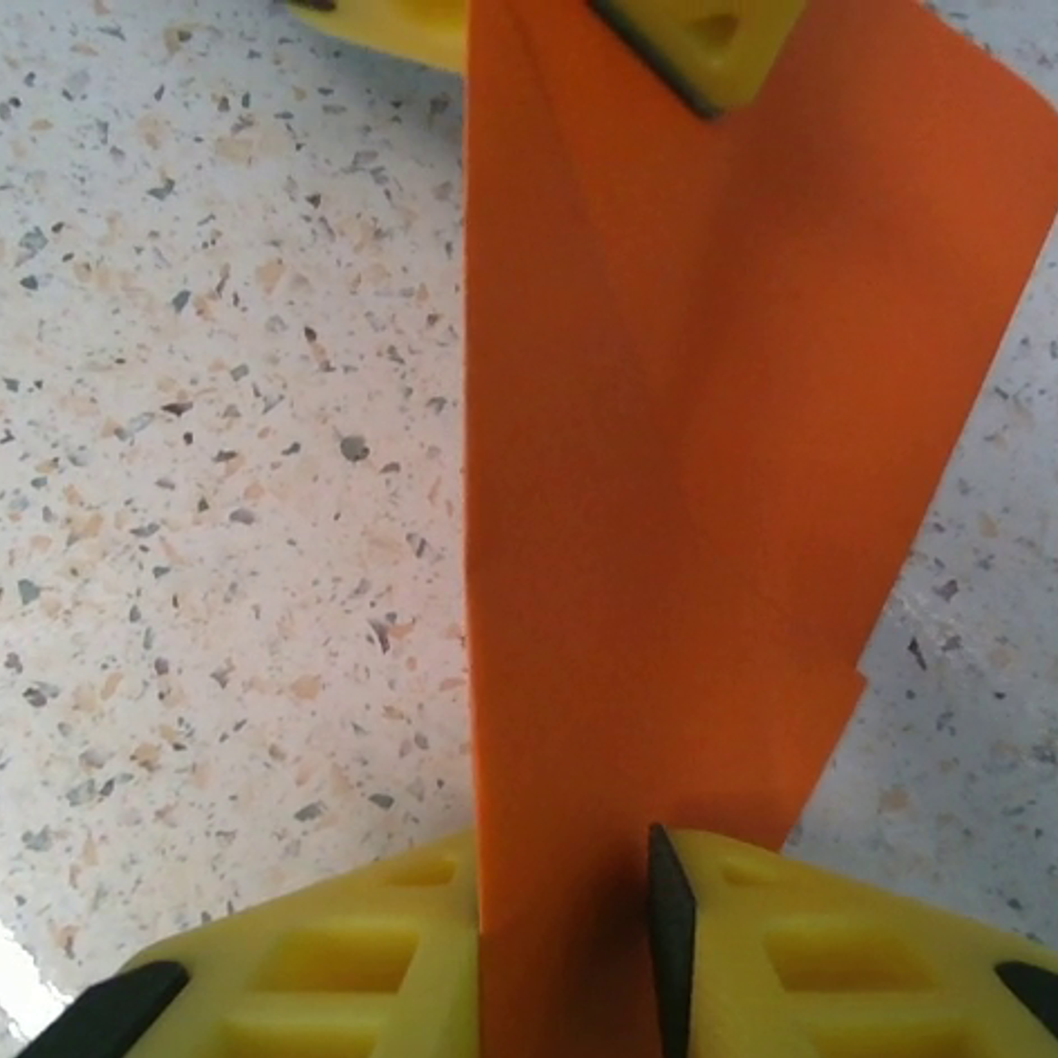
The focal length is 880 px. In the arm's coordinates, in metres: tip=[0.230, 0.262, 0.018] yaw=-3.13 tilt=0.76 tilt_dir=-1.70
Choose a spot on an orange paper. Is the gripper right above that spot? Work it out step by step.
Orange paper: pixel (740, 314)
Spot straight below the gripper: (585, 872)
Offset right in the image ≈ 0.021 m
Offset up in the image ≈ 0.069 m
Image right, in the arm's axes = (cos(yaw), sin(yaw)) = (cos(-3.13), sin(-3.13)) = (-1.000, -0.012)
Image up, in the arm's axes = (-sin(yaw), cos(yaw)) = (0.012, -1.000)
Move = offset right × image right + offset up × image up = 0.021 × (-1.000, -0.012) + 0.069 × (0.012, -1.000) = (-0.020, -0.069) m
Goal = tip + move = (0.230, 0.262) + (-0.020, -0.069) = (0.210, 0.193) m
Length of the move = √((-0.020)² + (-0.069)²) = 0.072 m
Lined up (within 0.02 m)? 0.072 ≥ 0.02, so no
